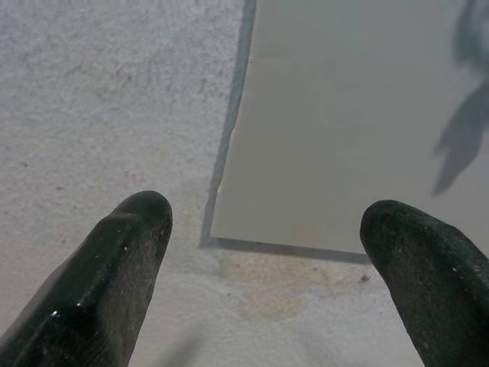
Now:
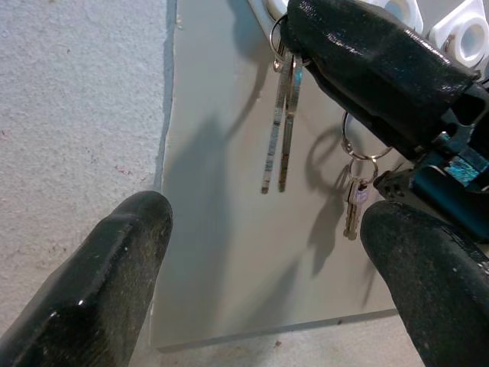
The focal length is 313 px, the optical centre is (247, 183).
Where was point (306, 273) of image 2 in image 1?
[424, 189]
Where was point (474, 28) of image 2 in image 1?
out of view
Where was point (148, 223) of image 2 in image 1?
on the gripper
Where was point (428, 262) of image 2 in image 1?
on the gripper
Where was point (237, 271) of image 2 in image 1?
[332, 162]
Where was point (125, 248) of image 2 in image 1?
on the gripper
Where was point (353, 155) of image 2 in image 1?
out of view
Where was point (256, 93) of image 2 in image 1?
out of view
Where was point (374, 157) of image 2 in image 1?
out of view
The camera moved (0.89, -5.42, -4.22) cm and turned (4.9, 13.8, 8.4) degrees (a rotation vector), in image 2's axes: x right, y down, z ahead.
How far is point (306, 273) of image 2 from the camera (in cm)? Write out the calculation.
Match in image 1: (424, 189)
Lens distortion: small
With the camera's turn undone = (424, 189) rotated by (-4.9, -13.8, -8.4) degrees = (336, 196)
Disparity in y = 196 − 273 = -77 px
Pixels from centre = 196 − 183 = 13 px
Depth = (focal length × move down − pixels from centre × move ahead) / disparity = (313 × (-5.42) − 13 × (-4.22)) / (-77) = (-1696.46 − (-54.86)) / (-77) = -1641.6 / (-77) = 21.3 cm
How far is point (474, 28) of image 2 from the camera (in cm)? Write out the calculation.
Match in image 1: out of view, so can't triangulate
Estimated depth ≈ 17.9 cm
